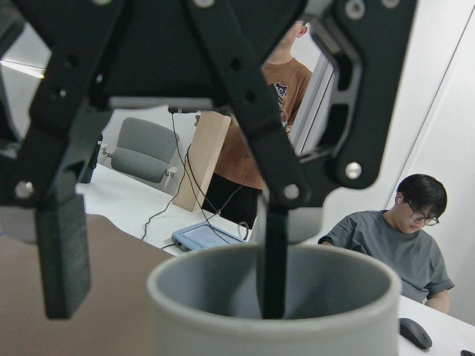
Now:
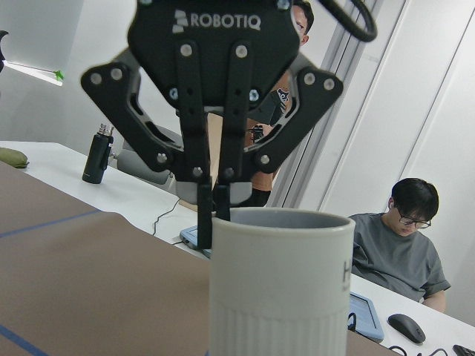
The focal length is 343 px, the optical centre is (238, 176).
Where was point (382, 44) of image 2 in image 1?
hidden
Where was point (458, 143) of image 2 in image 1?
[459, 138]
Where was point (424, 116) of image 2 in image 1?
[424, 111]
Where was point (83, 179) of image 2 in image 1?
hidden
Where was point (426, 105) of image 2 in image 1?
[427, 100]
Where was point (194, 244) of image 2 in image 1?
[188, 247]
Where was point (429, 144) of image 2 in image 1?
[430, 140]
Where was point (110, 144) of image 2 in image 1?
[99, 142]
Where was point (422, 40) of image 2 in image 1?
[423, 33]
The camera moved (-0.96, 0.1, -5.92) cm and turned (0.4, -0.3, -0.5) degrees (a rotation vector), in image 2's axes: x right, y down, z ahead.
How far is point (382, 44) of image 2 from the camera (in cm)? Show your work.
In image 1: hidden, so can't triangulate
Depth by eye ~ 236.4 cm
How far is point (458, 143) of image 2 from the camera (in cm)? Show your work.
In image 1: (459, 138)
Lens distortion: small
Corrected for the turn = (459, 138) rotated by (-0.4, 0.3, 0.5) degrees = (462, 142)
Parallax in x = 462 - 458 = 4 px, too small to triangulate
Depth by eye ~ 230.1 cm
